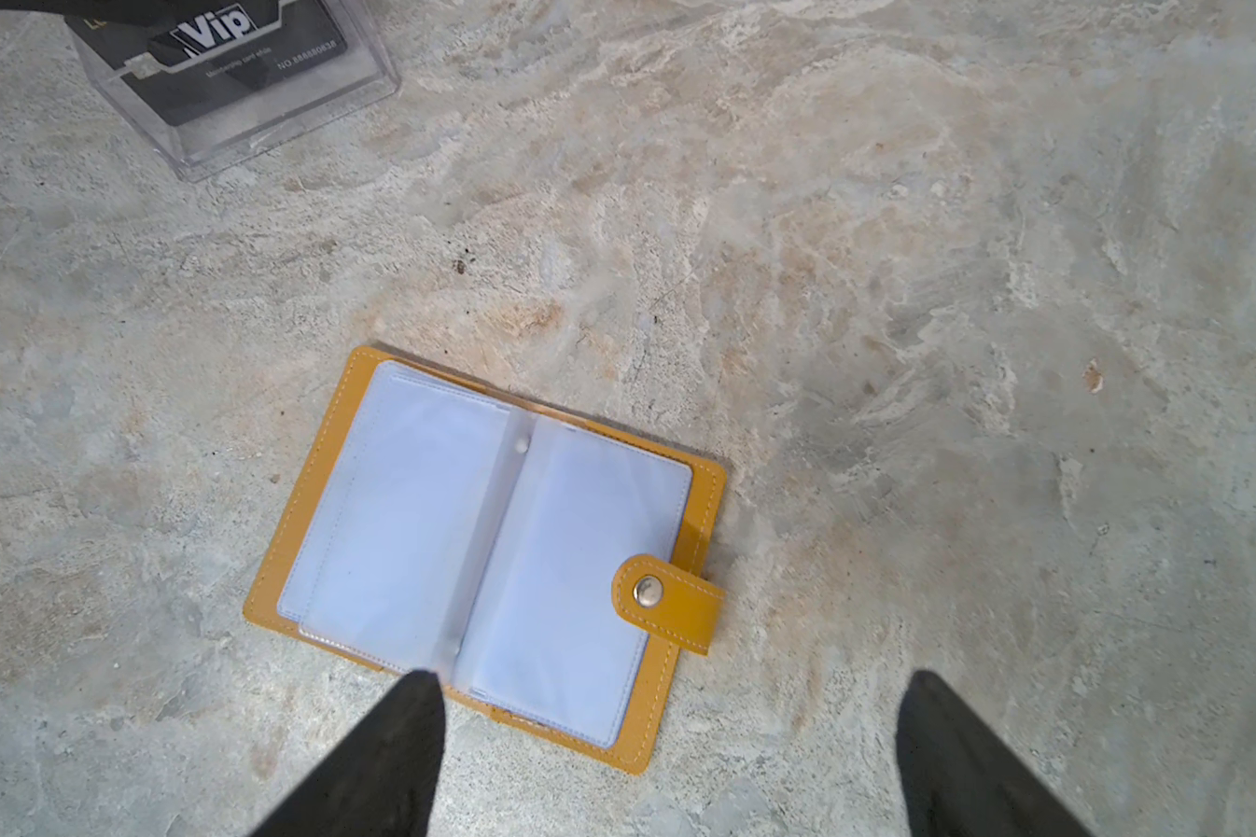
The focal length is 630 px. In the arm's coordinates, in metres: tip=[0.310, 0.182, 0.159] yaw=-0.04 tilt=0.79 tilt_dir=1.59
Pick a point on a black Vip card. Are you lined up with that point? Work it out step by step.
Black Vip card: at (249, 27)
Spot straight below the gripper: (670, 633)
Offset right in the picture ≈ -0.177 m
Offset up in the picture ≈ 0.225 m
Picture right, in the arm's axes = (cos(yaw), sin(yaw)) = (cos(-0.04), sin(-0.04)) = (0.999, -0.040)
Picture up, in the arm's axes = (-sin(yaw), cos(yaw)) = (0.040, 0.999)
Move = offset right × picture right + offset up × picture up = -0.177 × (0.999, -0.040) + 0.225 × (0.040, 0.999) = (-0.168, 0.232) m
Goal = tip + move = (0.310, 0.182) + (-0.168, 0.232) = (0.142, 0.414) m
Length of the move = √((-0.168)² + 0.232²) = 0.286 m
Lined up (within 0.02 m)? 0.286 ≥ 0.02, so no
